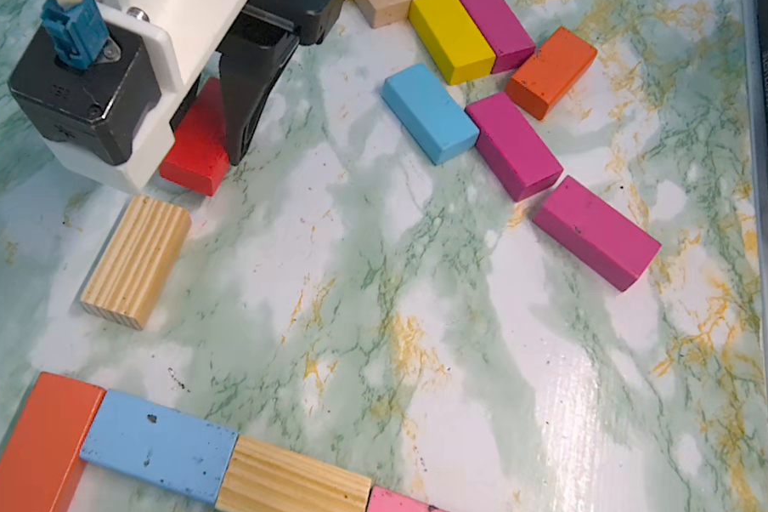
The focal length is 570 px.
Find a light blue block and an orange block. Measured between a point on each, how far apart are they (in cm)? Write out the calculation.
Light blue block: pixel (147, 441), depth ≈ 23.9 cm
Orange block: pixel (40, 467), depth ≈ 23.1 cm
Gap across the image ≈ 4.2 cm
Depth gap = 23.9 − 23.1 = 0.8 cm
Distance = √(gap across the image² + depth gap²) = √(4.2² + 0.8²) = 4.3 cm
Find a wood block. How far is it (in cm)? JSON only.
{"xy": [289, 492], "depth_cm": 23.6}
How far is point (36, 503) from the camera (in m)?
0.226
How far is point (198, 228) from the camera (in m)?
0.302
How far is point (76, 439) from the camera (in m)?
0.237
